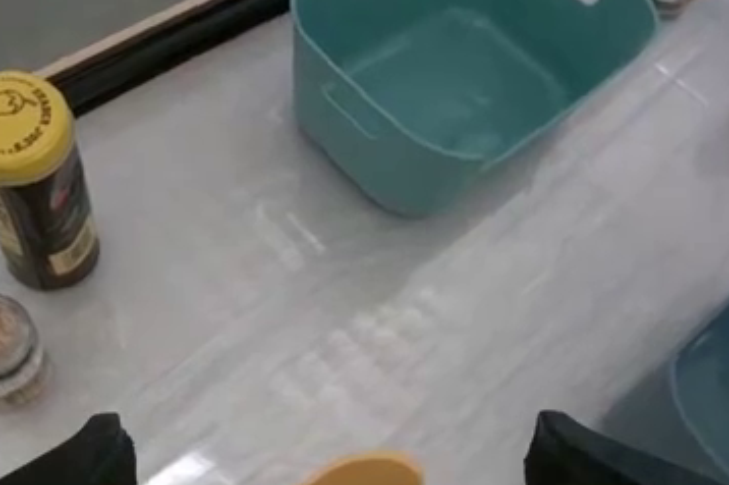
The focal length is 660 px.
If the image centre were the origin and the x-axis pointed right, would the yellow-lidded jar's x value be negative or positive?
Negative
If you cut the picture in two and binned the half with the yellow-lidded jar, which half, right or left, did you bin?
Left
